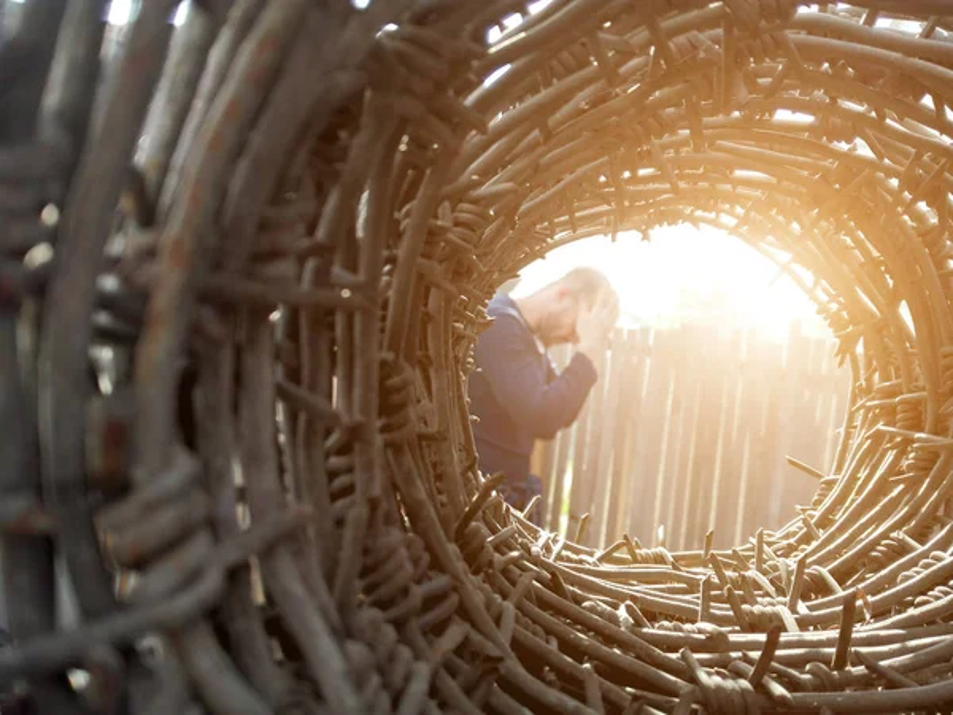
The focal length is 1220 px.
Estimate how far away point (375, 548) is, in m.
1.67
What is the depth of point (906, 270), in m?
2.10
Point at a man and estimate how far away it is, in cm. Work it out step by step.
Position in the image: (532, 377)
Endpoints: (501, 488), (580, 269)
Span in pixels = sqrt((580 - 501)^2 + (488 - 269)^2) = 233 px
True span: about 66.0 cm
Depth = focal length * true span / span in pixels = 1220 * 66.0 / 233 = 345.6 cm
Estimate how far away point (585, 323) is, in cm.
384.9
